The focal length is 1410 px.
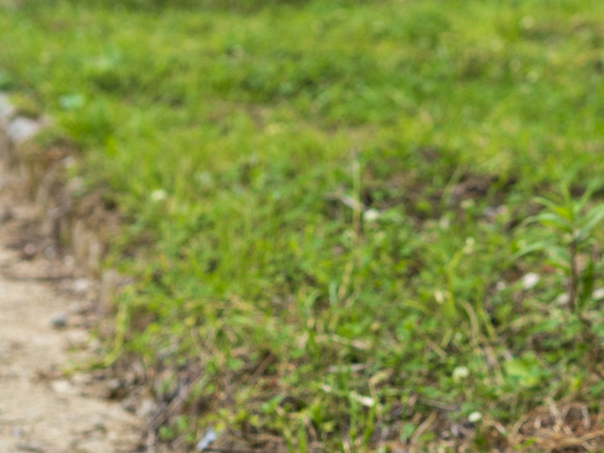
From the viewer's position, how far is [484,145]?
454 cm

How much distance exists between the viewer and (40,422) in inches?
142

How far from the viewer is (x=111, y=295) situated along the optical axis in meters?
4.09

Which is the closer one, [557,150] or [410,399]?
[410,399]

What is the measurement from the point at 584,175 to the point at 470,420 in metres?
1.36

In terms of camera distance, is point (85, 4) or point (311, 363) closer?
point (311, 363)

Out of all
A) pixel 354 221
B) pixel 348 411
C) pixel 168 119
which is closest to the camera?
pixel 348 411

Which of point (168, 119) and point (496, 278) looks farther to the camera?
point (168, 119)

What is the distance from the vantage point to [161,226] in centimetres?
418

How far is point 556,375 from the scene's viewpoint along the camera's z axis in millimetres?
3168

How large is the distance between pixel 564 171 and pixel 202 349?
133cm

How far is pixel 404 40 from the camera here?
6084mm

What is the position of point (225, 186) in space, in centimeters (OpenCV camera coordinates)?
(-23, -12, 439)

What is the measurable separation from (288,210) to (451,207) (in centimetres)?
48

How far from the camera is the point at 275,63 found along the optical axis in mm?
5757

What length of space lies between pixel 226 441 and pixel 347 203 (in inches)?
41.3

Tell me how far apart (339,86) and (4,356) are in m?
1.95

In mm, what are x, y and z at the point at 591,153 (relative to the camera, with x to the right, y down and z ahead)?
(908, -230, 4376)

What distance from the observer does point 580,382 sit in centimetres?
309

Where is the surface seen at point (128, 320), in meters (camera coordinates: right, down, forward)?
(-0.47, 0.25, 3.87)

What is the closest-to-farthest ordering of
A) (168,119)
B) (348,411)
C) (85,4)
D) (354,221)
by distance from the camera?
(348,411), (354,221), (168,119), (85,4)

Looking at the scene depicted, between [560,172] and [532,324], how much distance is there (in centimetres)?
88

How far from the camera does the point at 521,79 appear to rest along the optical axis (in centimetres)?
544
